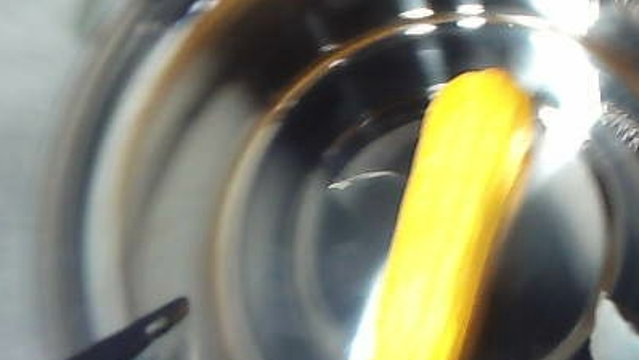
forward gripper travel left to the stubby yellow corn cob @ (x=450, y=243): 104 millimeters
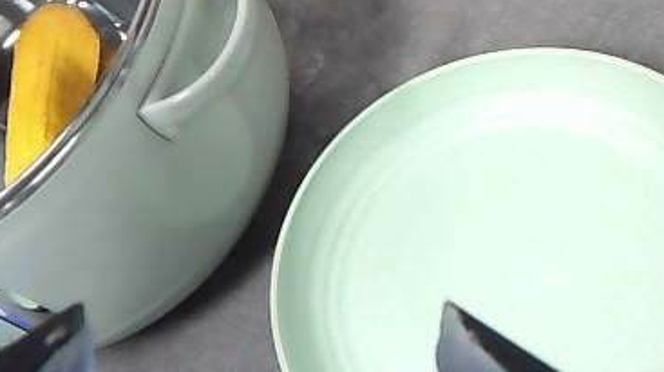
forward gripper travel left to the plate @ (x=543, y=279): 181 millimeters
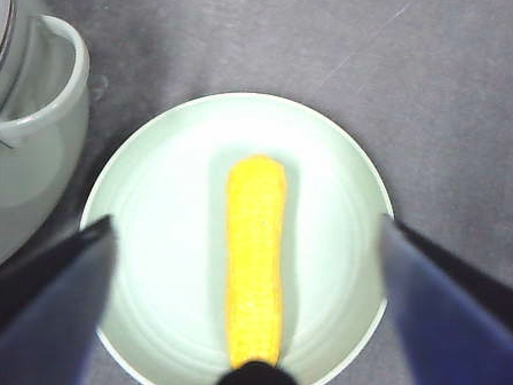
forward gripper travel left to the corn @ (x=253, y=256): 142 millimeters
